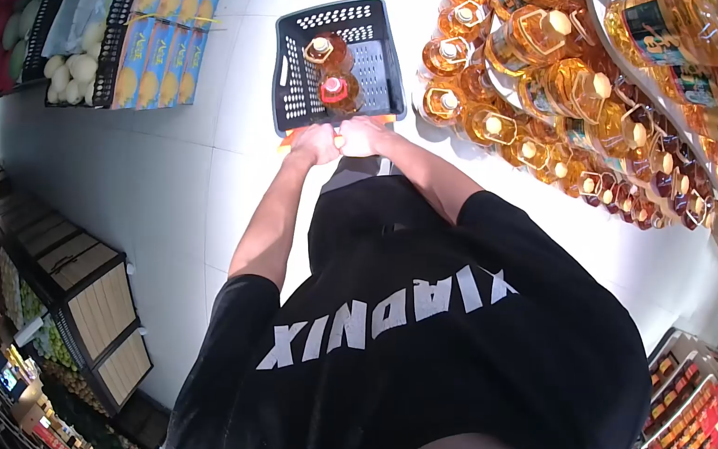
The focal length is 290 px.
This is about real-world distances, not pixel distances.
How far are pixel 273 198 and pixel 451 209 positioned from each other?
25.9 centimetres

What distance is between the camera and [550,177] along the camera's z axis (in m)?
1.026

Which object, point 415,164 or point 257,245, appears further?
point 415,164

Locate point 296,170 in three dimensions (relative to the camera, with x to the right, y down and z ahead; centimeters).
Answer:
(-10.4, -9.1, 47.1)

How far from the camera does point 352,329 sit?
22.9 centimetres

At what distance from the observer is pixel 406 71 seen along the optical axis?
114.8 cm

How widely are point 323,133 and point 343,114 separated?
717 mm

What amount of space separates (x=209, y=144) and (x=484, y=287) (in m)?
1.629

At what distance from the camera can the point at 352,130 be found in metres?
0.535

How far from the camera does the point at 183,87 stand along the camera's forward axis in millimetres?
1212

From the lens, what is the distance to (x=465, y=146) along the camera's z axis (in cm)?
131.2

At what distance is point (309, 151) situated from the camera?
0.510 m

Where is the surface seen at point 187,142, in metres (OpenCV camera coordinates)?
(-0.977, -0.483, 1.381)

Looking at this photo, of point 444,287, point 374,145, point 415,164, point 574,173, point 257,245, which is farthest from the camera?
point 574,173

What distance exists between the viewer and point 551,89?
55.4 centimetres

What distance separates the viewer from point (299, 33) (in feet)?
2.875

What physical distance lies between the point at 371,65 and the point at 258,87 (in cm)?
64.7

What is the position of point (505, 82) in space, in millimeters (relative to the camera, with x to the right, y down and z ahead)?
(459, -451, 735)

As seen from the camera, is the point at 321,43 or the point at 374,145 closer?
the point at 374,145

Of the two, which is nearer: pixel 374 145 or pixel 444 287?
pixel 444 287

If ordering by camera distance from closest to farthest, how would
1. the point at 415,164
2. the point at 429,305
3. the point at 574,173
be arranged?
1. the point at 429,305
2. the point at 415,164
3. the point at 574,173

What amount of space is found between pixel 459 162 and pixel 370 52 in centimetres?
64.3

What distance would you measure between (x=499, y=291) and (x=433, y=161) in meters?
0.247
